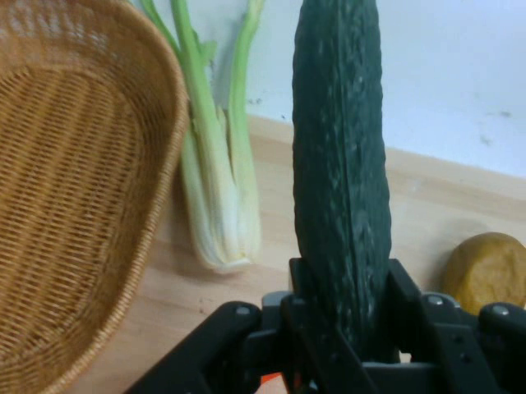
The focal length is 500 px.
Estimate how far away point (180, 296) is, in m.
0.403
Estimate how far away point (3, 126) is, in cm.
43.9
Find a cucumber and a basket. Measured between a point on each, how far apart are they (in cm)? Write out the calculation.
Cucumber: at (342, 213), depth: about 15.0 cm
Basket: at (94, 98), depth: about 45.5 cm
Difference across the image: about 20.1 cm
Depth difference = 45.5 - 15.0 = 30.5 cm
Straight-line distance = sqrt(difference across the image^2 + depth difference^2) = sqrt(20.1^2 + 30.5^2) = 36.5 cm
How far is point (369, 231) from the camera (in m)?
0.151
